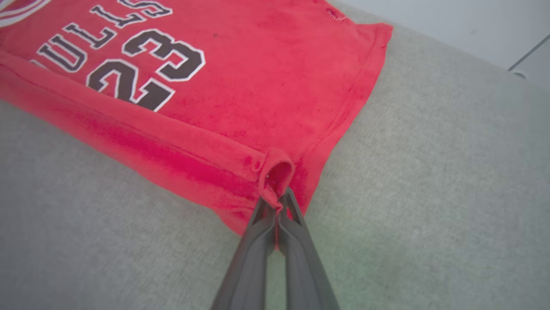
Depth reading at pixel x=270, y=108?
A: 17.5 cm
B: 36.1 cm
A
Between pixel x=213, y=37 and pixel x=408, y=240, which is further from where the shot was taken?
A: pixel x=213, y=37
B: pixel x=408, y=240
A
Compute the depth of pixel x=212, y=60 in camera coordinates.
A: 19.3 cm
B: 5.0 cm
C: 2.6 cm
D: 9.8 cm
A
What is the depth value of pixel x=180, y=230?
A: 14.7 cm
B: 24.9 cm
A
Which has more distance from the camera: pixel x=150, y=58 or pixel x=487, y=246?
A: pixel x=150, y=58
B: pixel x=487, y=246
A
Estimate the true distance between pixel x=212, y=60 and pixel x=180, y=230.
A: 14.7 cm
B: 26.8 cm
A
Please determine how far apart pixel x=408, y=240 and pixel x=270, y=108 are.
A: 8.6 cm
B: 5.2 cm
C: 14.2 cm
C
